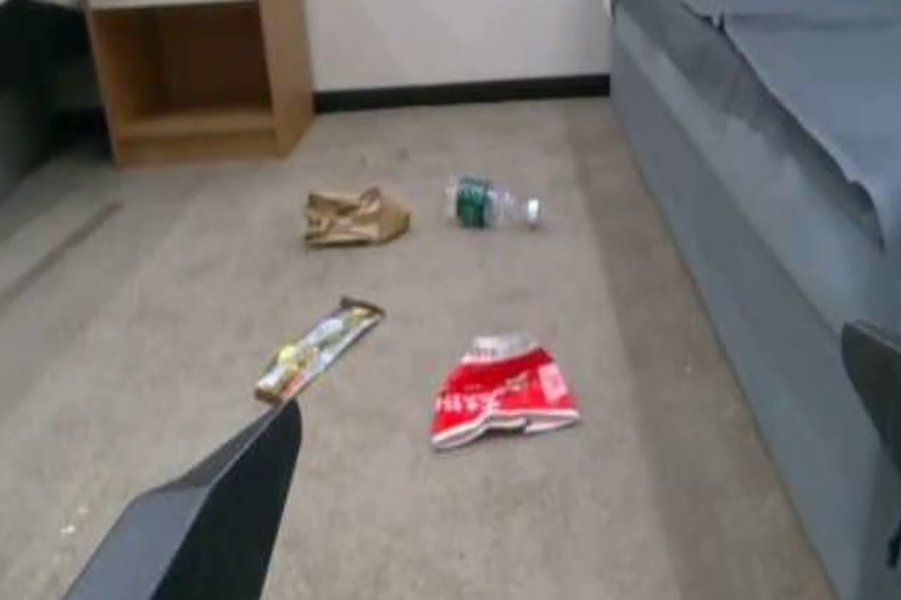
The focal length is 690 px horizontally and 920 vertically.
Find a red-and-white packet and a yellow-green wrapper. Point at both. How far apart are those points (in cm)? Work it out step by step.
Red-and-white packet: at (504, 394), depth ≈ 77.5 cm
Yellow-green wrapper: at (320, 347), depth ≈ 90.0 cm
Difference across the image ≈ 24.7 cm
Depth difference = 90.0 - 77.5 = 12.5 cm
Total distance = sqrt(difference across the image^2 + depth difference^2) = sqrt(24.7^2 + 12.5^2) = 27.7 cm
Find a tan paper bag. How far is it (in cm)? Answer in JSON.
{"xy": [354, 217], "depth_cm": 116.3}
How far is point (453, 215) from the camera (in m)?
1.226
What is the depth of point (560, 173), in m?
1.403
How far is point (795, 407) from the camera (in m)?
0.600
